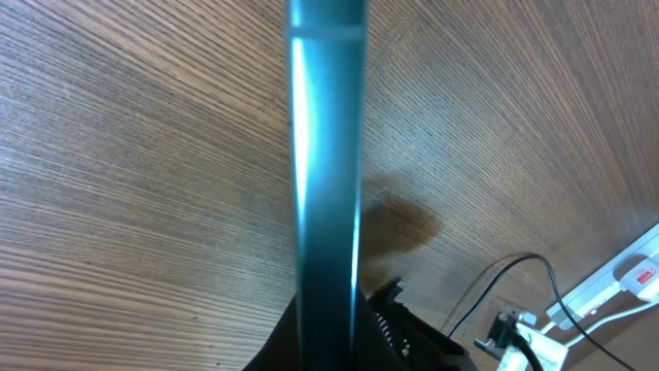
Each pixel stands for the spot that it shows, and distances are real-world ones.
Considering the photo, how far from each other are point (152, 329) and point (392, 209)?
0.645ft

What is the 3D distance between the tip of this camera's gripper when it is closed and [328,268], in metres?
0.044

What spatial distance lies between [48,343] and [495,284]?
412mm

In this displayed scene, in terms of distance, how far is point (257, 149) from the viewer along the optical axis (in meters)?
0.188

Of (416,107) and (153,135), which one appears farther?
(416,107)

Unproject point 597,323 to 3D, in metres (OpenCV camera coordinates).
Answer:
(0.504, 0.257, 0.621)

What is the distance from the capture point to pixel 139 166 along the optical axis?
171 millimetres

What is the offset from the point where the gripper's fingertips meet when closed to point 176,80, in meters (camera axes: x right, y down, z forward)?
(-0.071, -0.083, 0.059)

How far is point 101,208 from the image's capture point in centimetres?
17.7

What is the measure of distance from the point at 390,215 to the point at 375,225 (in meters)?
0.014

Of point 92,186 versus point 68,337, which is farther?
point 68,337

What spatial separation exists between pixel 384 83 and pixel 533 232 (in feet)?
0.858

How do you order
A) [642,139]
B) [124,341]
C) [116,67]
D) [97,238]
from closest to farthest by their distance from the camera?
1. [116,67]
2. [97,238]
3. [124,341]
4. [642,139]

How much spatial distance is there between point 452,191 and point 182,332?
236 mm

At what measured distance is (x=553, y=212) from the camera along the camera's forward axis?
338 millimetres

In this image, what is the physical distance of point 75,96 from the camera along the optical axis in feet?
0.473

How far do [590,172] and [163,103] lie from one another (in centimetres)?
36.9

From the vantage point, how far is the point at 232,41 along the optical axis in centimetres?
15.3

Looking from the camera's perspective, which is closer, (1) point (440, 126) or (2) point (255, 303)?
(1) point (440, 126)

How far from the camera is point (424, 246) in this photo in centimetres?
29.5

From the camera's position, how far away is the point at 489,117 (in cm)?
23.4

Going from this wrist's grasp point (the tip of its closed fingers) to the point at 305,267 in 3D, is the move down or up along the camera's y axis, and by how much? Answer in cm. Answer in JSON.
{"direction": "up", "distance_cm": 2.0}

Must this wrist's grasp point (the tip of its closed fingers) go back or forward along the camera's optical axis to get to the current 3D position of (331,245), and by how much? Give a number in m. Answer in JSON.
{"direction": "back", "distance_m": 0.041}

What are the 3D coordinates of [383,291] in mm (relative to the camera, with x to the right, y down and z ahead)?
(50, 97, 311)

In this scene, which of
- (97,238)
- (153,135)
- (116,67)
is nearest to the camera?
(116,67)

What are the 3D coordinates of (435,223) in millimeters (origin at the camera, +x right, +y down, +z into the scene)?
(88, 31, 280)

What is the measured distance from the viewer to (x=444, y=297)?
36.1cm
